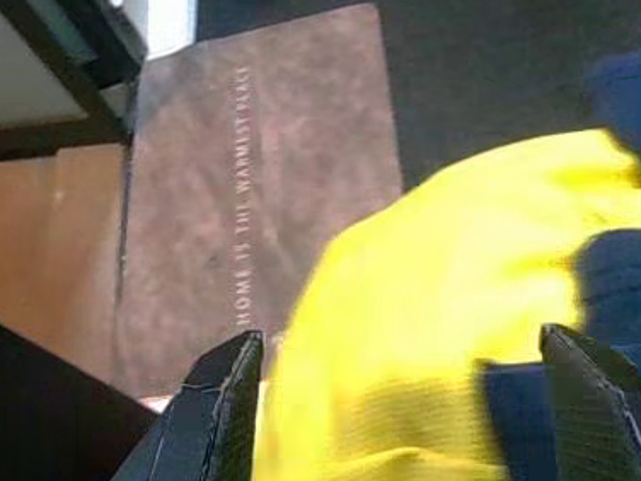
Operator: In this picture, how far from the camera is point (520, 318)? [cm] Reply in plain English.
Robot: It's about 15.4 cm away.
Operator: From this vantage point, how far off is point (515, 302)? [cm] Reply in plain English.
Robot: Approximately 15.6 cm.
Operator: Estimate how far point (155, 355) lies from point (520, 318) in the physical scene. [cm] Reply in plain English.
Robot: About 69.6 cm, straight-line.
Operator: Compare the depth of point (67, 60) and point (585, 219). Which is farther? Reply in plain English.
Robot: The more distant is point (67, 60).
